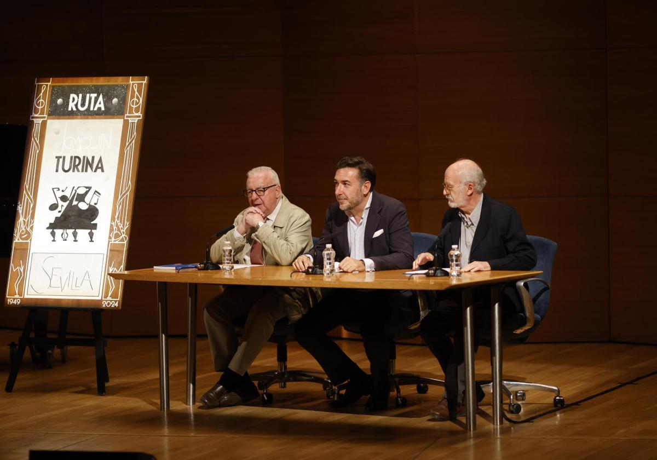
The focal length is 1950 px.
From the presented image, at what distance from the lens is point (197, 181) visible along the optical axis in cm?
1472

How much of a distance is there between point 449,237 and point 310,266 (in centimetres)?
79

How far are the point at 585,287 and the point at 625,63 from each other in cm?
161

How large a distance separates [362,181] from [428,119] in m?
3.28

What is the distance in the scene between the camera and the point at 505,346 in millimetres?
13697

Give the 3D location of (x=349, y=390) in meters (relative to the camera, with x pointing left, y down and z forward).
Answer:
(-0.11, 0.84, 10.21)

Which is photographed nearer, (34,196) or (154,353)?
(34,196)

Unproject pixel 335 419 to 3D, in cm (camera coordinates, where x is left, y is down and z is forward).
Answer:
(-4, 94, 970)

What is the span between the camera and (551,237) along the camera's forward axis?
44.8 feet

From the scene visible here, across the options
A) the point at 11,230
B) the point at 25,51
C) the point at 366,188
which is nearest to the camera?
the point at 366,188

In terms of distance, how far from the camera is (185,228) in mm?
14798

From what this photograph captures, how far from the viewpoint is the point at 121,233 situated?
36.7 ft

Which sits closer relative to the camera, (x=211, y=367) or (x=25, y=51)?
(x=211, y=367)

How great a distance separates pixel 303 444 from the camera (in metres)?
8.76

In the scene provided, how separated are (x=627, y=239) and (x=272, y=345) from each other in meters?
2.79

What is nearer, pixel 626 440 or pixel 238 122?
pixel 626 440

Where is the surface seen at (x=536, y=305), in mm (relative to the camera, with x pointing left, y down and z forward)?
(-1057, 382, 9886)

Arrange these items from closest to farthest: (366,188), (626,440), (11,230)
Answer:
1. (626,440)
2. (366,188)
3. (11,230)

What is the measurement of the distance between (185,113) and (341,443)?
6.28m

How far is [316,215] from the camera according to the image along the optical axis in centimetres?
1443

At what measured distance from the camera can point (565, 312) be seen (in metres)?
13.8

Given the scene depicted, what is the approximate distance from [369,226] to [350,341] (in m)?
4.28

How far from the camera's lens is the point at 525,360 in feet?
41.7
